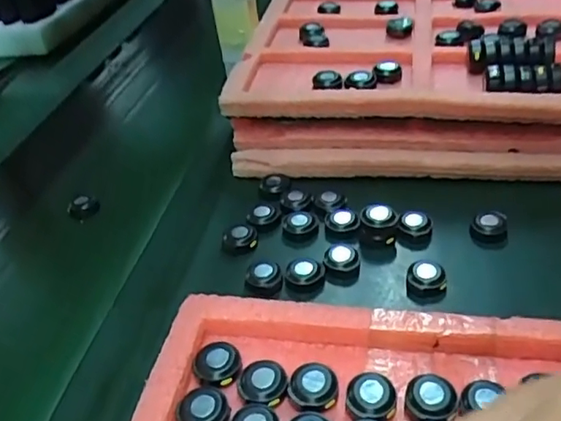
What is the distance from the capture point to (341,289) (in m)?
0.439

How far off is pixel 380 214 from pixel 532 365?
166 mm

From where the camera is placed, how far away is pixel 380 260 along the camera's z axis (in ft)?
1.553

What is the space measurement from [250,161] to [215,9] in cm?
20.7

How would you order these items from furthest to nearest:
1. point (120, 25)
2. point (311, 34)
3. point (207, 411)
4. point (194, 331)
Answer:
point (120, 25), point (311, 34), point (194, 331), point (207, 411)

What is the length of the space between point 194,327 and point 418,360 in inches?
5.79

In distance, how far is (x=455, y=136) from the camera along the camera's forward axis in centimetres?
51.3

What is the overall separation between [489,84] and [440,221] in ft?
0.426

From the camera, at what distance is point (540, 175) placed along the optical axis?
0.508 m

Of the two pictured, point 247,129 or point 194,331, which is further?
point 247,129

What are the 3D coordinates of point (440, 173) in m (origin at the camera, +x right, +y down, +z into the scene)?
(0.149, -0.034, 0.522)

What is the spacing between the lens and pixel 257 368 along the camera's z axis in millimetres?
351

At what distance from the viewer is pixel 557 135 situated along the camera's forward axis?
0.493m

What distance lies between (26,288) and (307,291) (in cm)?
77.0

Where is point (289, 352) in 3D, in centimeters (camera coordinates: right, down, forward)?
(0.6, 9.4, 37.1)

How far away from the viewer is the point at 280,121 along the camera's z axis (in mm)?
543

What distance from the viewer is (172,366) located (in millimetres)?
346

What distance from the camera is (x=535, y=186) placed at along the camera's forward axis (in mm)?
513

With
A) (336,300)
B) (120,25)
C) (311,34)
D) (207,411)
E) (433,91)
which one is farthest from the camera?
(120,25)

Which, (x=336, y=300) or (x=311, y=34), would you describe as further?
(x=311, y=34)

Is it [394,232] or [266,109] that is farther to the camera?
[266,109]

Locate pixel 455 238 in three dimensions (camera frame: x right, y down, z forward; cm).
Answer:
(16.5, 2.7, 52.6)

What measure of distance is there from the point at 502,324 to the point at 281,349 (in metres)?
0.142
